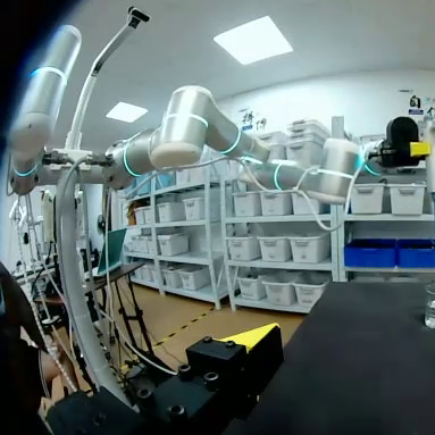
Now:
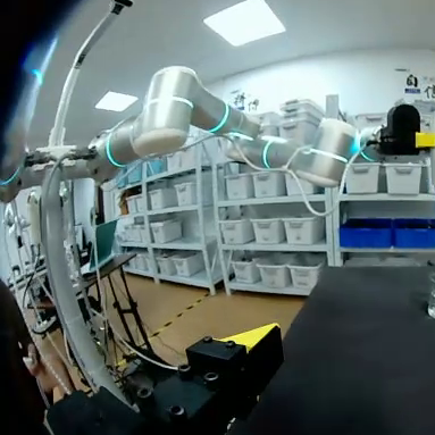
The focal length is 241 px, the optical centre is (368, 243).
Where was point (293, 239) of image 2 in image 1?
[299, 257]
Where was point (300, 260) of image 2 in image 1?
[305, 278]
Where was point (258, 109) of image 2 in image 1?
[266, 128]
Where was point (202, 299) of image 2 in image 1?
[207, 313]
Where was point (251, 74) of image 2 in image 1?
[259, 93]
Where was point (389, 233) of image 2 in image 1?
[392, 253]
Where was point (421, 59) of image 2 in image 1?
[425, 80]
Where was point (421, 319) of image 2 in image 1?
[419, 329]
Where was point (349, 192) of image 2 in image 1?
[354, 212]
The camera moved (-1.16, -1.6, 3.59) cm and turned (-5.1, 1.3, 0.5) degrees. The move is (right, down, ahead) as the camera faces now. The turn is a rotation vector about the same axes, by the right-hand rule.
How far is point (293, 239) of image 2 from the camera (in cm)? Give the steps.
Same point in image 1: (299, 257)
Lens distortion: small
Without the rotation = (299, 257) rotated by (5.1, -1.3, -0.5) degrees = (293, 236)
Shift in y = 236 − 239 = -3 px, too small to triangulate
Depth ≈ 200.7 cm
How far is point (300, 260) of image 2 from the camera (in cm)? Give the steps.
Same point in image 1: (305, 278)
Lens distortion: small
Without the rotation = (305, 278) rotated by (5.1, -1.3, -0.5) degrees = (300, 257)
Shift in y = 257 − 260 = -3 px, too small to triangulate
Depth ≈ 225.5 cm
